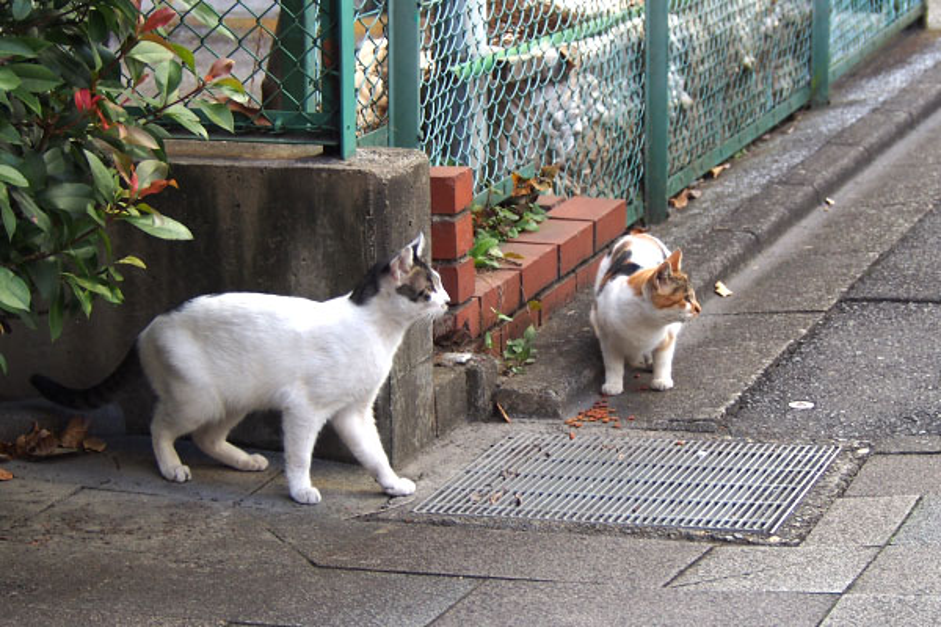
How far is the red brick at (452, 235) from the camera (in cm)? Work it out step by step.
Endpoints: (455, 215), (454, 260)
Real span ≈ 15.4 cm
Span in the image = √((455 − 454)² + (260 − 215)²) = 45 px
Focal length ≈ 1370 px
Depth = focal length × real span / span in the image = 1370 × 15.4 / 45 = 468.8 cm
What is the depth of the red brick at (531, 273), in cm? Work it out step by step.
Endpoints: (526, 243), (526, 301)
Real span ≈ 23.1 cm
Span in the image = 301 − 243 = 58 px
Depth = focal length × real span / span in the image = 1370 × 23.1 / 58 = 545.6 cm
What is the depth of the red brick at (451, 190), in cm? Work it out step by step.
Endpoints: (450, 166), (450, 215)
Real span ≈ 16.9 cm
Span in the image = 215 − 166 = 49 px
Depth = focal length × real span / span in the image = 1370 × 16.9 / 49 = 472.5 cm
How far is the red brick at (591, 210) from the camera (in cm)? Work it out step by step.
Endpoints: (548, 216), (627, 216)
Real span ≈ 33.9 cm
Span in the image = 627 − 548 = 79 px
Depth = focal length × real span / span in the image = 1370 × 33.9 / 79 = 587.9 cm
